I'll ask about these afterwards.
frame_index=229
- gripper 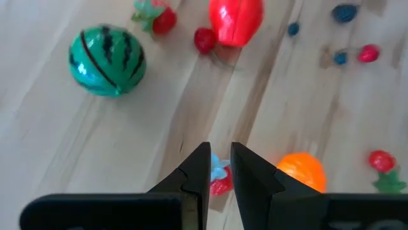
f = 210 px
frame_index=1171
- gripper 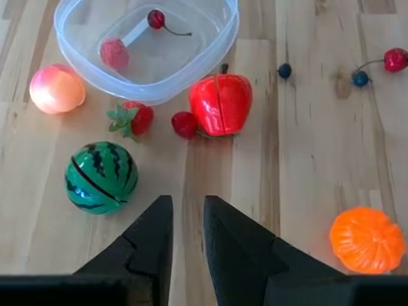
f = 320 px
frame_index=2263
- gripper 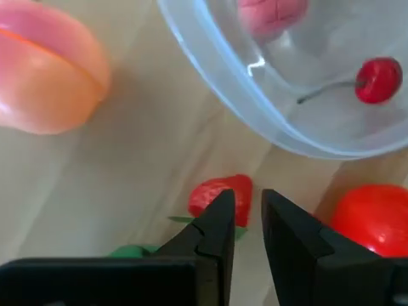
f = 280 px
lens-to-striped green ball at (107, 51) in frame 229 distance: 156 millimetres.
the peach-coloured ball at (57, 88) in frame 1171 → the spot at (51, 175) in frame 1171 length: 85 millimetres.
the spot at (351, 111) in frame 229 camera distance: 265 millimetres.
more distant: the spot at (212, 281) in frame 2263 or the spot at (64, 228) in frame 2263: The spot at (64, 228) in frame 2263.
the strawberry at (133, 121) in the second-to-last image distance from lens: 300 millimetres.
